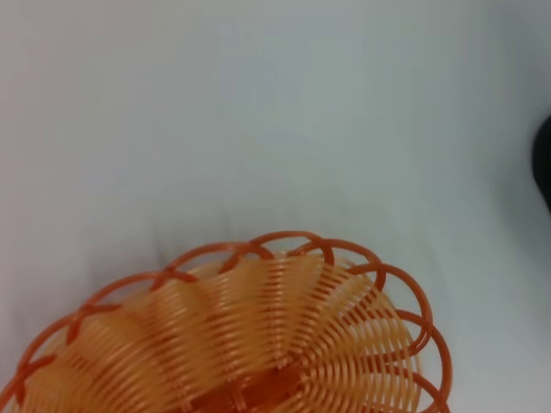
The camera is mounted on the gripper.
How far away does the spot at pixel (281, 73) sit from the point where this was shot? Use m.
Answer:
Roughly 0.305 m.
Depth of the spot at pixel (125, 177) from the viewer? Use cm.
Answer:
I'd estimate 27.8 cm.
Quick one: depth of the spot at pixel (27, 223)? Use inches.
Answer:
Close to 10.5 in.
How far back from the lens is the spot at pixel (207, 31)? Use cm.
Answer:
Its depth is about 29.9 cm.
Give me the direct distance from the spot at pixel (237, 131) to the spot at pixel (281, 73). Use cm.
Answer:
That's roughly 3.7 cm.
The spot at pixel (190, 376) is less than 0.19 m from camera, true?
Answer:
No.
